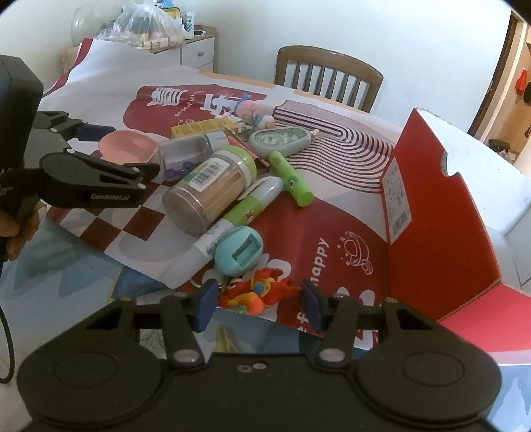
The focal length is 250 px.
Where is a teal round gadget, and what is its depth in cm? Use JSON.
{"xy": [238, 251], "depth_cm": 17.2}
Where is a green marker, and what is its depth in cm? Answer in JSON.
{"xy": [297, 186], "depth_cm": 22.2}
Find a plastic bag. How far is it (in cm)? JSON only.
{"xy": [152, 33], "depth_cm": 57.8}
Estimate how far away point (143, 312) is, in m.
0.082
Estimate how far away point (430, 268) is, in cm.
14.0
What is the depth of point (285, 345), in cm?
15.6
